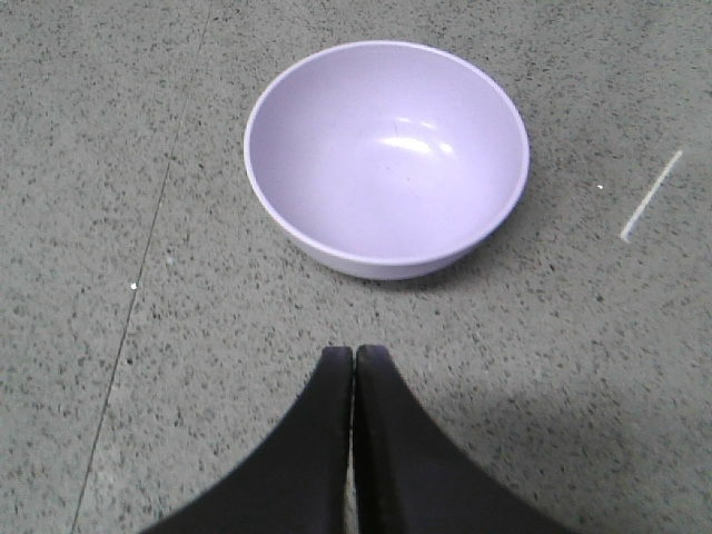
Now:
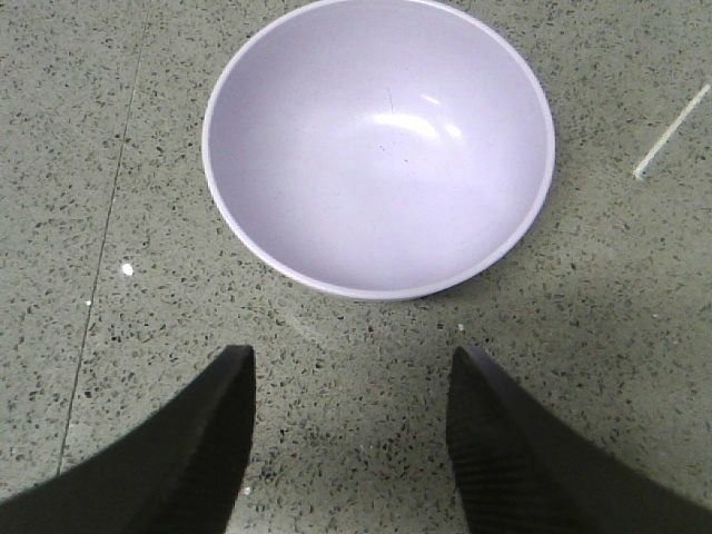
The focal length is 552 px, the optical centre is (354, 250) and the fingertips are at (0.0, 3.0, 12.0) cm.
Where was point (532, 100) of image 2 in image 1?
[513, 128]
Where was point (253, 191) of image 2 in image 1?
[281, 191]
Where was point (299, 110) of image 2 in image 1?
[320, 133]
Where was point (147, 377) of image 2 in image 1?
[182, 349]
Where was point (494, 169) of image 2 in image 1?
[480, 183]
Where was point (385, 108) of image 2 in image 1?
[391, 134]
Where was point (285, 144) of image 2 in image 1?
[307, 159]
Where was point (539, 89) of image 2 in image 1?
[520, 121]
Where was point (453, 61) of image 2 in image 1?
[449, 98]
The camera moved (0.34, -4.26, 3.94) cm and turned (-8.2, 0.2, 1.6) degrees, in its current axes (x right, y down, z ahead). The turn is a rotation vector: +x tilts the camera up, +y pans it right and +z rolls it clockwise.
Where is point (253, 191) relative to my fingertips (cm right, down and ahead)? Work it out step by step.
Same point in image 1: (281, 191)
Lens distortion: small
Corrected for the turn = (281, 191) rotated by (8.2, -0.2, -1.6) degrees = (274, 111)
Parallax in y = 111 − 191 = -80 px
Pixels from centre = 111 − 250 = -139 px
Depth = (focal length × move down − pixels from centre × move ahead) / parallax = (552 × (-4.26) − (-139) × 3.94) / (-80) = (-2351.52 − (-547.66)) / (-80) = -1803.86 / (-80) = 22.5 cm
Right of the camera = (x − centre x) × depth / focal length = (253 − 354) × 22.5 / 552 = -4.1 cm
Down from the camera = (y − centre y) × depth / focal length = (191 − 250) × 22.5 / 552 = -2.4 cm
Offset = (right, down, depth) − fingertips = (-4.1, -2.4, 22.5) − (0.0, 3.0, 12.0) = (-4.1, -5.4, 10.5) cm
Would the fingertips close on that exact spot? no
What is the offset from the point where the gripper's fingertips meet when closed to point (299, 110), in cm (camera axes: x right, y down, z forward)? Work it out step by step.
Same point in image 1: (320, 133)
Lens distortion: small
Corrected for the turn = (320, 133) rotated by (8.2, -0.2, -1.6) degrees = (312, 48)
Parallax in y = 48 − 110 = -62 px
Pixels from centre = 48 − 250 = -202 px
Depth = (focal length × move down − pixels from centre × move ahead) / parallax = (552 × (-4.26) − (-202) × 3.94) / (-62) = (-2351.52 − (-795.88)) / (-62) = -1555.64 / (-62) = 25.1 cm
Right of the camera = (x − centre x) × depth / focal length = (299 − 354) × 25.1 / 552 = -2.5 cm
Down from the camera = (y − centre y) × depth / focal length = (110 − 250) × 25.1 / 552 = -6.4 cm
Offset = (right, down, depth) − fingertips = (-2.5, -6.4, 25.1) − (0.0, 3.0, 12.0) = (-2.5, -9.4, 13.1) cm
Would the fingertips close on that exact spot? no
